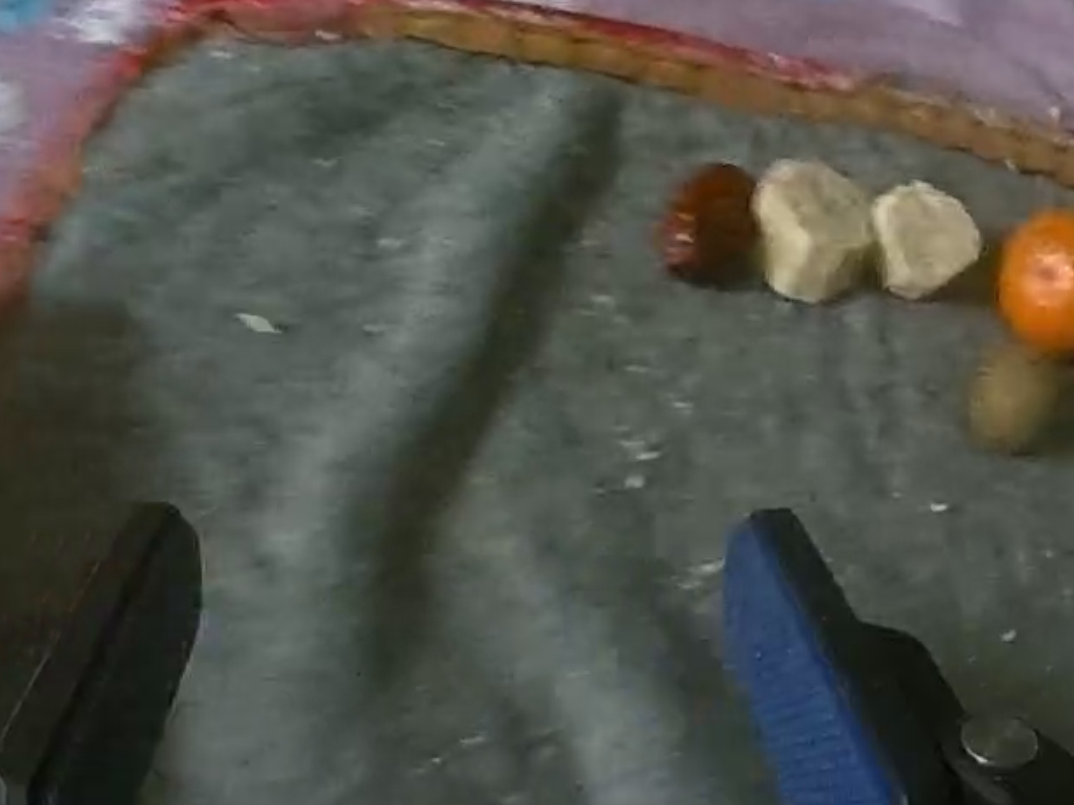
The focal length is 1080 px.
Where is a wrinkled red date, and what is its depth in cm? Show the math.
Location: (709, 232)
Opposite edges: (706, 166), (706, 283)
Span in pixels = 283 - 166 = 117 px
True span: about 2.6 cm
Depth = focal length * true span / span in pixels = 1080 * 2.6 / 117 = 24.0 cm
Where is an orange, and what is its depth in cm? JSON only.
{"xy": [1066, 288], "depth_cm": 21.4}
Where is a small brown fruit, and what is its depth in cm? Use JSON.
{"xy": [1017, 389], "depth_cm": 20.5}
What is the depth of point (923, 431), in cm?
21.6
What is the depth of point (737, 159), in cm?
25.5
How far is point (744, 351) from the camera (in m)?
0.224
